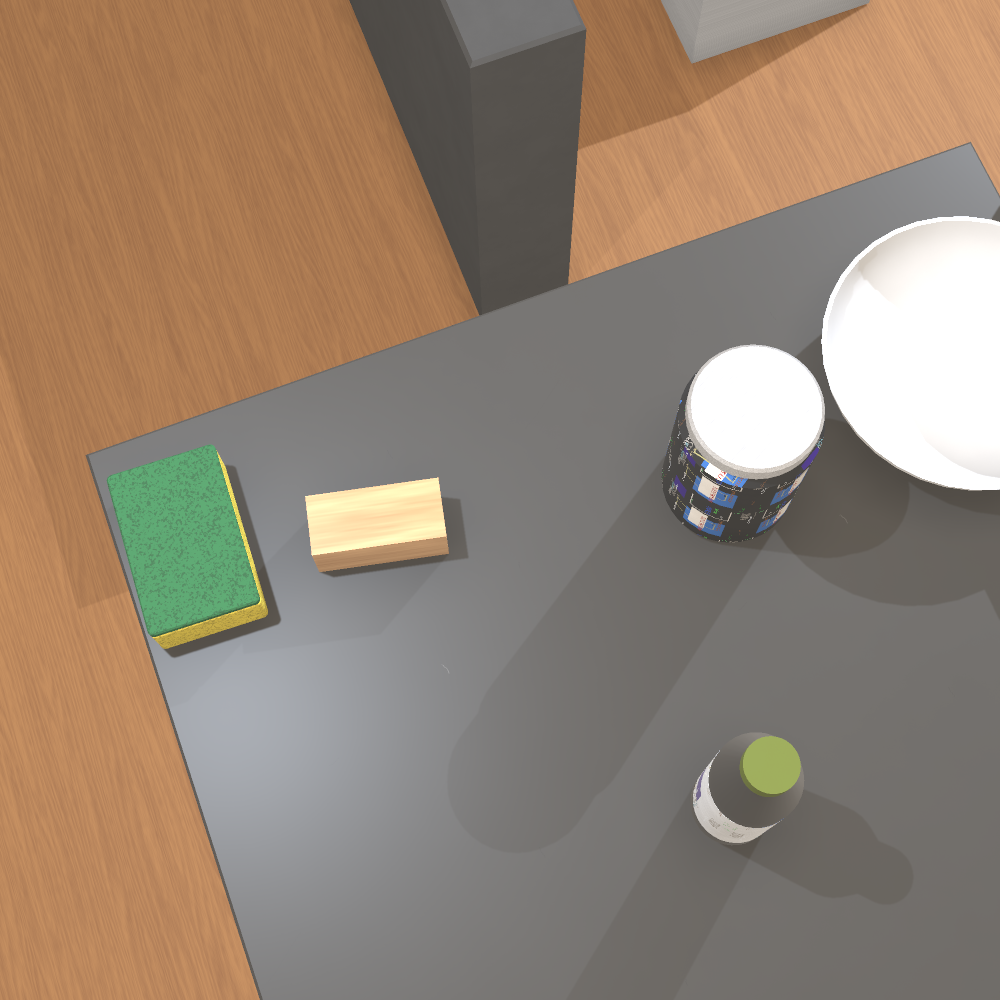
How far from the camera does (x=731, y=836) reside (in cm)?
93.1

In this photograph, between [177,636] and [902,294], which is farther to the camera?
[902,294]

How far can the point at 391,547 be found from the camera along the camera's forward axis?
99.8 centimetres

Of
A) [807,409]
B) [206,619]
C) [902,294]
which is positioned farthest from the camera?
[902,294]

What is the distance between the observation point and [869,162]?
6.729 ft

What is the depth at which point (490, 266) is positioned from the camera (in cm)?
184.3

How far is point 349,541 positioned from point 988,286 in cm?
46.3

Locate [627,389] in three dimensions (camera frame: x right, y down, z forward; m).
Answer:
(0.085, -0.074, 1.064)

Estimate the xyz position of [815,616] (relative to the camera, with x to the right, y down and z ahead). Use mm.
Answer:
(202, 74, 1016)

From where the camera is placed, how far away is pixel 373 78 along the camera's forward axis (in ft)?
6.877

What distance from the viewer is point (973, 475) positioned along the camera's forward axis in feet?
3.352

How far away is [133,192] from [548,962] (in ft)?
4.528

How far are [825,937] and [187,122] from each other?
1483mm

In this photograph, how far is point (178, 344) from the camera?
198.2 centimetres

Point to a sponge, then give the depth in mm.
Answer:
(186, 547), 991 mm

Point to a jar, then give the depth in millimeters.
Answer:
(742, 442), 906 millimeters

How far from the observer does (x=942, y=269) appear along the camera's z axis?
107.1 centimetres

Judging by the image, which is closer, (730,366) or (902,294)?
(730,366)

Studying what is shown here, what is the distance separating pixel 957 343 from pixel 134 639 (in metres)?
1.120
